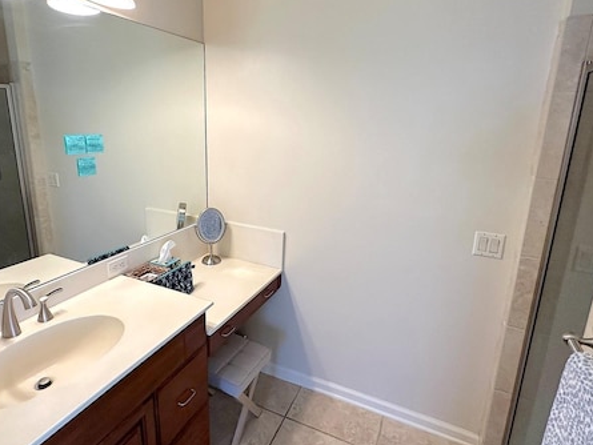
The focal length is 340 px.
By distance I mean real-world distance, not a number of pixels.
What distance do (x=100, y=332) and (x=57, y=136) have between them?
0.77m

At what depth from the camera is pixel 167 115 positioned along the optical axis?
1737 mm

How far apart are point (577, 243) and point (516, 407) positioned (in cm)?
82

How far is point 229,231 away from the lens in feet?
6.68

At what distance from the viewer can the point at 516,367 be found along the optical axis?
156cm

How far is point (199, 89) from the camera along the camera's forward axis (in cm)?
183

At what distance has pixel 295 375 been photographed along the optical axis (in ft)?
7.05

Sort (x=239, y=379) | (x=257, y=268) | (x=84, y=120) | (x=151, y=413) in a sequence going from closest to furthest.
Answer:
(x=151, y=413) → (x=84, y=120) → (x=239, y=379) → (x=257, y=268)

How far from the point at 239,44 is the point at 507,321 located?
1794mm

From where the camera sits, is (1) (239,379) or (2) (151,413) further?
(1) (239,379)

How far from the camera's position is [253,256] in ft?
6.59

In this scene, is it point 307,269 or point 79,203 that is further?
point 307,269

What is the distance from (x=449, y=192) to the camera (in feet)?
5.03

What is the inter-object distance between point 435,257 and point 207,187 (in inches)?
51.2

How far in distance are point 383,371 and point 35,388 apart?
1557 millimetres

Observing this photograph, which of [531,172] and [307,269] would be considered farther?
[307,269]

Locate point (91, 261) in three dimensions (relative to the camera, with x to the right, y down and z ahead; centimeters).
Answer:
(-88, 16, 143)

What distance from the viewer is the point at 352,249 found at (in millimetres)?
1780

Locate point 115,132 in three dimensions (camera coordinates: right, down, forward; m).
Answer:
(-0.85, -0.42, 1.52)

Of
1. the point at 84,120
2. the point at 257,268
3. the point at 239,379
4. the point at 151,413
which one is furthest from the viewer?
the point at 257,268

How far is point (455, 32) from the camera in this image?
136 centimetres

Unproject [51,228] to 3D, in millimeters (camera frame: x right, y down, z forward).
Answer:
(-966, 19, 1302)

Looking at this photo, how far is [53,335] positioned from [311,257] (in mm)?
1172
